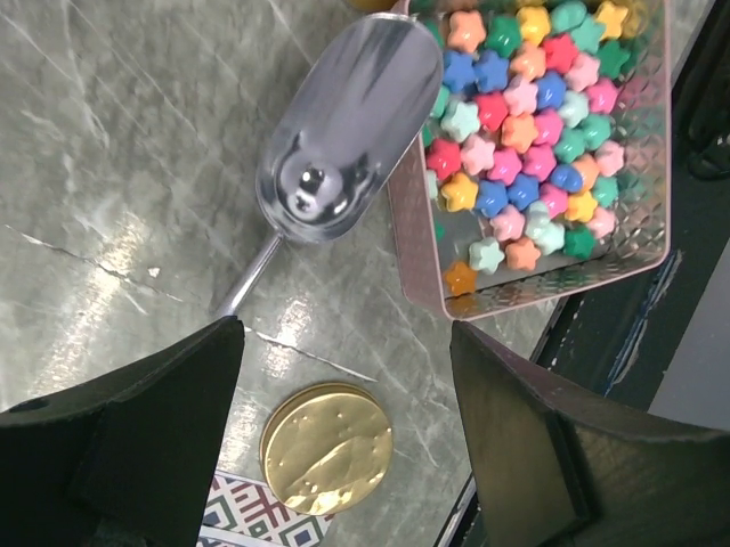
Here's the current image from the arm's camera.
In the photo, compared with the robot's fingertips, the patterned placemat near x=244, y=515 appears lower.
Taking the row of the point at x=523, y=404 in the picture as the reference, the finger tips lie above it.
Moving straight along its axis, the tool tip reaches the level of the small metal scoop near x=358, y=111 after 10.7 cm.
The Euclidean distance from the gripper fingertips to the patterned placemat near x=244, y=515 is 19.3 cm.
